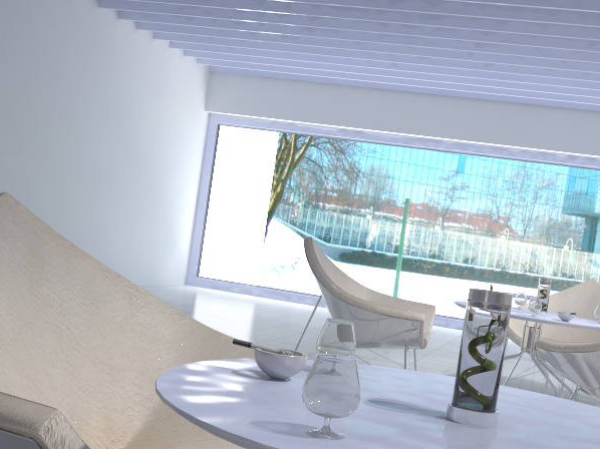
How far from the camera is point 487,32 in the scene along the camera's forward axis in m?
6.91

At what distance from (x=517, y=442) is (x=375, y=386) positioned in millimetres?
341

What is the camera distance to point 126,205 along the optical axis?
885 cm

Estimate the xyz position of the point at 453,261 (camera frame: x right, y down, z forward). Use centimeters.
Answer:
(193, 46, 1111)

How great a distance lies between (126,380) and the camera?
1989mm

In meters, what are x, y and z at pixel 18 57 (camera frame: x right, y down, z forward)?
(-2.12, -1.26, 6.97)

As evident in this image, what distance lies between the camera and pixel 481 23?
6.58 m

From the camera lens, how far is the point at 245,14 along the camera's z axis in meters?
7.51

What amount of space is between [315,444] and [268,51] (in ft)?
27.0

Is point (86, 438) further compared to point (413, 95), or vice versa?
point (413, 95)

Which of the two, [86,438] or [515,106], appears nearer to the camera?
[86,438]

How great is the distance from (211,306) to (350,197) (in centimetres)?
386

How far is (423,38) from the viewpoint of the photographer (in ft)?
24.3

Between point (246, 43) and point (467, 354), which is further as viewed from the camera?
point (246, 43)

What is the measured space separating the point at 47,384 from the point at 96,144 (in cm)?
655

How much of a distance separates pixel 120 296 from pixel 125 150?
6786 millimetres

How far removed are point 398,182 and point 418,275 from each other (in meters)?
1.21

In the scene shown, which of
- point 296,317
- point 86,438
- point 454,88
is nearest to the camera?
point 86,438

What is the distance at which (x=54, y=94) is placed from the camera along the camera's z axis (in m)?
7.48

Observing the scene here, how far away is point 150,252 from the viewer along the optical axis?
9.44 meters

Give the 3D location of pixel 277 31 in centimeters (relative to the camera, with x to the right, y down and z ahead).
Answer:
(-19, -166, 780)

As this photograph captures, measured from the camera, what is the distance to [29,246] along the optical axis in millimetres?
1971

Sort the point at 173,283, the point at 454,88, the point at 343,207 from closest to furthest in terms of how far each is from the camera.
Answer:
the point at 454,88, the point at 173,283, the point at 343,207
